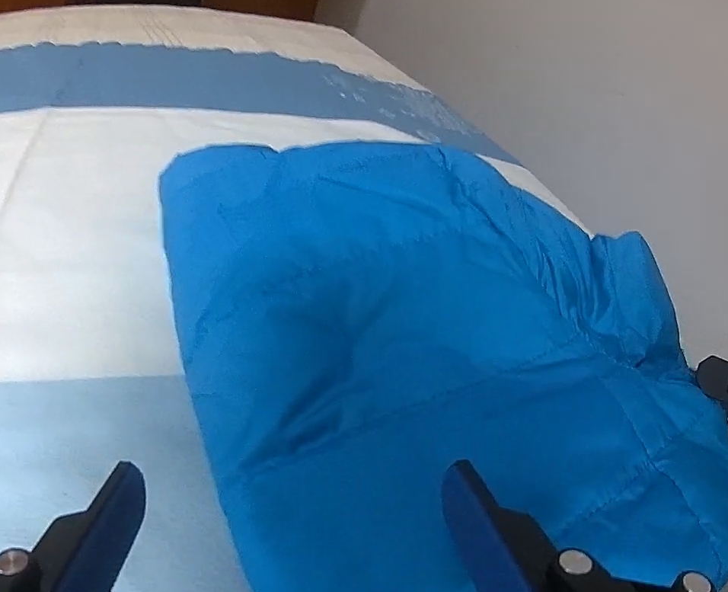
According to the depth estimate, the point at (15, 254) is 0.208 m from the camera.
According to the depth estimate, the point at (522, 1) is 1.168 m from the camera.
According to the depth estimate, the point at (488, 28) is 1.318 m from the camera.
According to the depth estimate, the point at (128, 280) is 0.222 m from the camera.
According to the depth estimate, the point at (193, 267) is 0.183 m from the camera.
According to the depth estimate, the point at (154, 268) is 0.235 m from the camera.
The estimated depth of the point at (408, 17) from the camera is 1.684 m.
